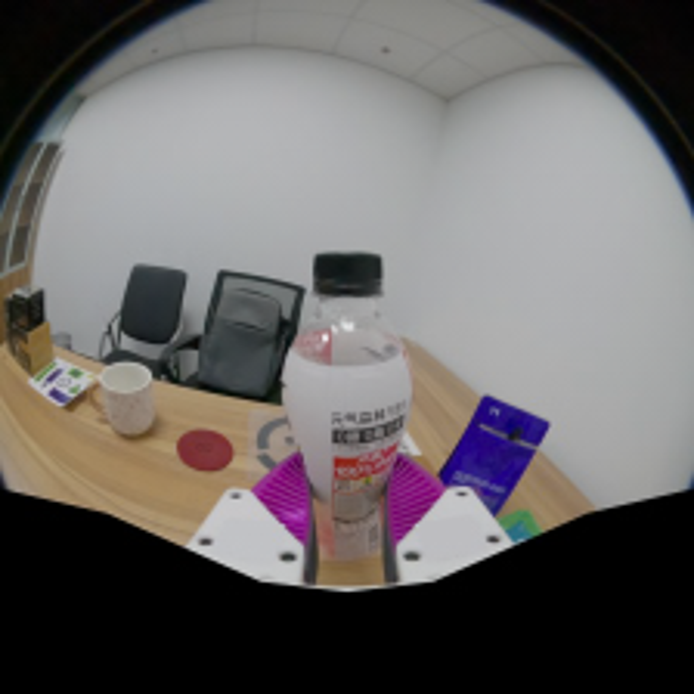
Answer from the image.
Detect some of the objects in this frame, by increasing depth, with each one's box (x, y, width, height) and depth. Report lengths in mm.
white mug: [93, 362, 62, 75]; 263 mm
green package: [499, 511, 43, 31]; 281 mm
blue package: [440, 397, 108, 117]; 314 mm
red round coaster: [177, 431, 55, 40]; 337 mm
black office chair: [161, 270, 146, 133]; 1003 mm
black office chair: [99, 263, 87, 115]; 1085 mm

